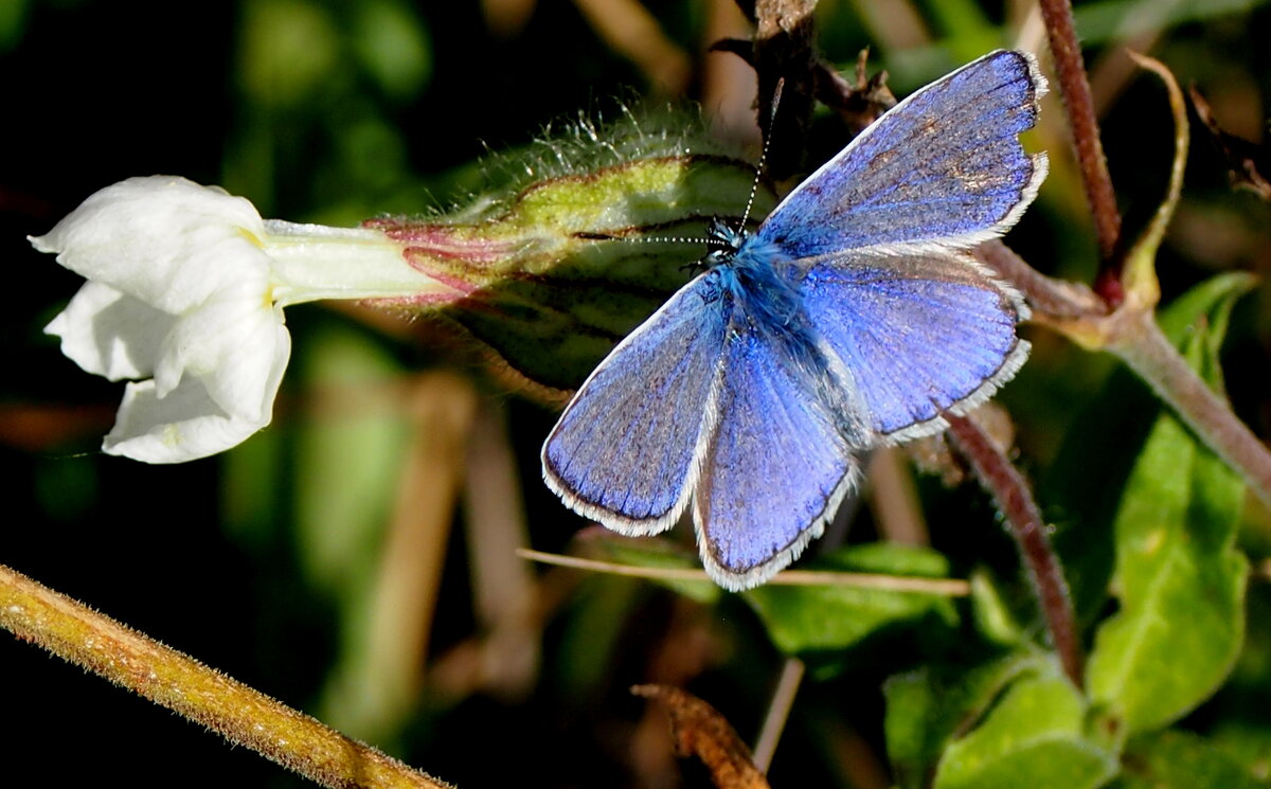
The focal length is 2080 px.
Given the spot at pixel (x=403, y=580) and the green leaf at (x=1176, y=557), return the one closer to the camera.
green leaf at (x=1176, y=557)
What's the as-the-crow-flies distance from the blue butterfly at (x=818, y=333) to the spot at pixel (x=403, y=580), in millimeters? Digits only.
56
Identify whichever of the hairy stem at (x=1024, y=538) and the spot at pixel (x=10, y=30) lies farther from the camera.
spot at pixel (x=10, y=30)
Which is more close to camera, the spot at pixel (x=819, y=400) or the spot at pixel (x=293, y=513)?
spot at pixel (x=819, y=400)
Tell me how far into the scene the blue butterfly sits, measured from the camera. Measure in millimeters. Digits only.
94
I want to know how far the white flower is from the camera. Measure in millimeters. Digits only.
94
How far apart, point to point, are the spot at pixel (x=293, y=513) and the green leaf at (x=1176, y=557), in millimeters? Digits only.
58
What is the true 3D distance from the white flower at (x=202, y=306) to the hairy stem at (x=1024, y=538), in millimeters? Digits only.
44
